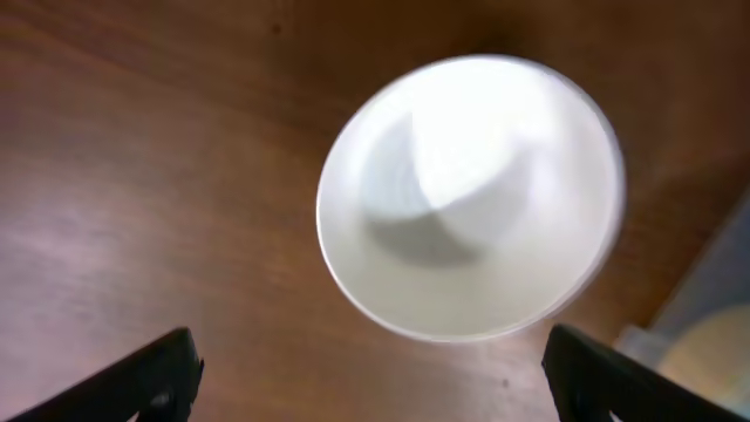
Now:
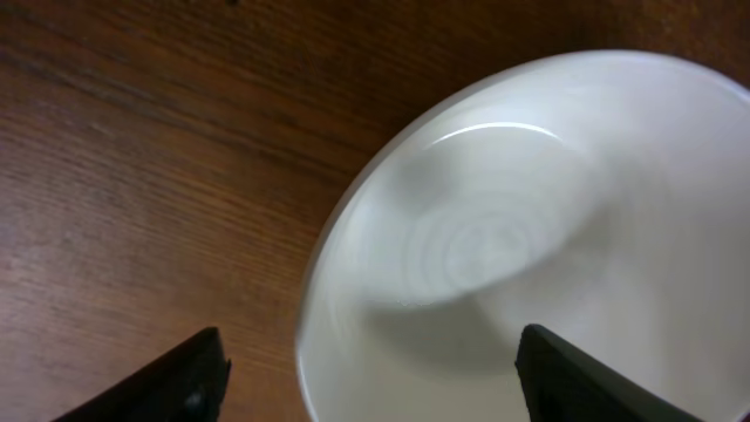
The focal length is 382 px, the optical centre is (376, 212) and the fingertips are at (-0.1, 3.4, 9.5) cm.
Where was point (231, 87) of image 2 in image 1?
[274, 84]
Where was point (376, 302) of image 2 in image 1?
[373, 218]
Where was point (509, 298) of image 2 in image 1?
[463, 215]
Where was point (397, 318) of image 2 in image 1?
[388, 228]
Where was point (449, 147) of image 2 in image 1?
[414, 113]
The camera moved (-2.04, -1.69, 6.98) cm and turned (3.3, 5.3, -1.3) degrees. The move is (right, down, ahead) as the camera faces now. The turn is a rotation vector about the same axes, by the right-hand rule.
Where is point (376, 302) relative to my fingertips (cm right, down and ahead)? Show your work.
In image 1: (373, 218)
Lens distortion: small
Without the rotation = (373, 218) rotated by (-3.3, -5.3, 1.3) degrees = (337, 240)
Disparity in y = 240 - 302 = -62 px
Pixels from centre = 240 - 212 = 28 px
Depth = (focal length * move down - pixels from centre * move ahead) / disparity = (382 * (-1.69) - 28 * 6.98) / (-62) = (-645.58 - 195.44) / (-62) = -841.02 / (-62) = 13.6 cm
Right of the camera = (x - centre x) * depth / focal length = (376 - 376) * 13.6 / 382 = 0.0 cm
Down from the camera = (y - centre y) * depth / focal length = (302 - 212) * 13.6 / 382 = 3.2 cm
From the fingertips = (right, down, depth) - fingertips = (0.0, 3.2, 13.6) - (-0.1, 3.4, 9.5) = (0.1, -0.2, 4.1) cm
Would closing now pinch that exact spot? no
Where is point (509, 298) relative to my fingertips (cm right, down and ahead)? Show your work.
In image 1: (463, 215)
Lens distortion: small
Without the rotation = (463, 215) rotated by (-3.3, -5.3, 1.3) degrees = (426, 238)
Disparity in x = 426 - 509 = -83 px
Pixels from centre = 426 - 376 = 50 px
Depth = (focal length * move right - pixels from centre * move ahead) / disparity = (382 * (-2.04) - 50 * 6.98) / (-83) = (-779.28 - 349) / (-83) = -1128.28 / (-83) = 13.6 cm
Right of the camera = (x - centre x) * depth / focal length = (509 - 376) * 13.6 / 382 = 4.7 cm
Down from the camera = (y - centre y) * depth / focal length = (298 - 212) * 13.6 / 382 = 3.1 cm
From the fingertips = (right, down, depth) - fingertips = (4.7, 3.1, 13.6) - (-0.1, 3.4, 9.5) = (4.8, -0.3, 4.1) cm
Would closing now pinch that exact spot? no
